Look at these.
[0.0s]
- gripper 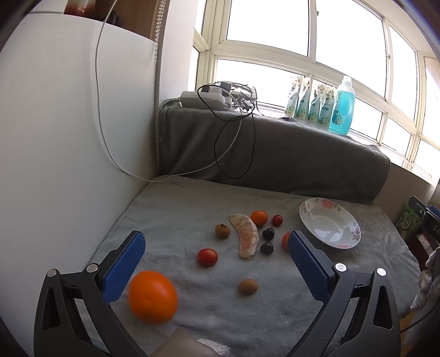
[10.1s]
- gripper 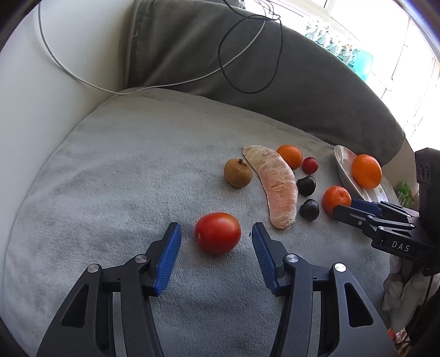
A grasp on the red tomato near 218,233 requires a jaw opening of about 3.2 cm.
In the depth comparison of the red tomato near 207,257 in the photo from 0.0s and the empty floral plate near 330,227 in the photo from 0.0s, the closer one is the red tomato.
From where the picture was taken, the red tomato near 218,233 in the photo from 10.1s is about 10.9 cm away.
